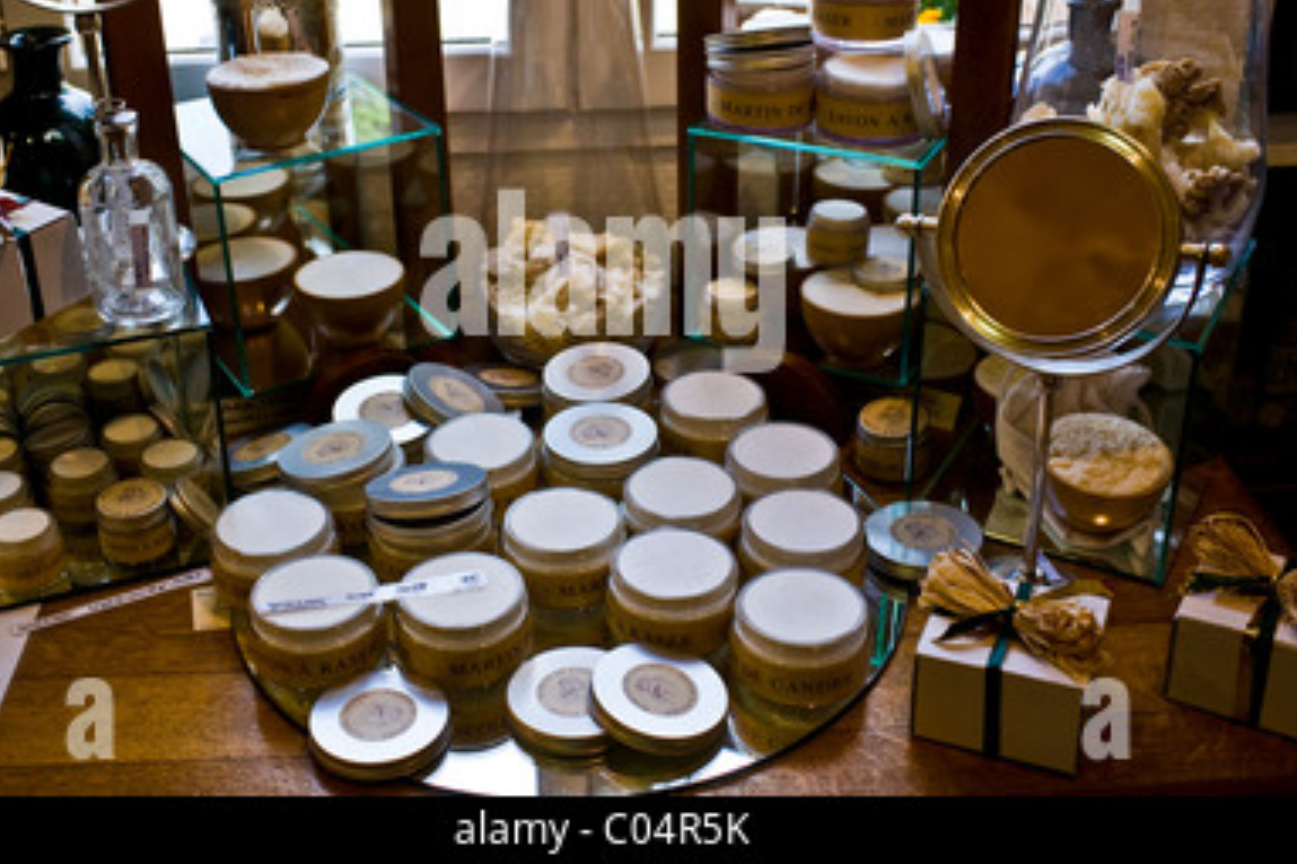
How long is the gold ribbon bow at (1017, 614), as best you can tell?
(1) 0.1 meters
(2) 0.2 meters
1

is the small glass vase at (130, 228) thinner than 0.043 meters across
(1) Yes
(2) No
2

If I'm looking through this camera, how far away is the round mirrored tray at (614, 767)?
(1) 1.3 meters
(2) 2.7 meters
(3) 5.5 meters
1

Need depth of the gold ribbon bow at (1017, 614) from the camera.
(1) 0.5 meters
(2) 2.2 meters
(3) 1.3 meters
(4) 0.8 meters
3

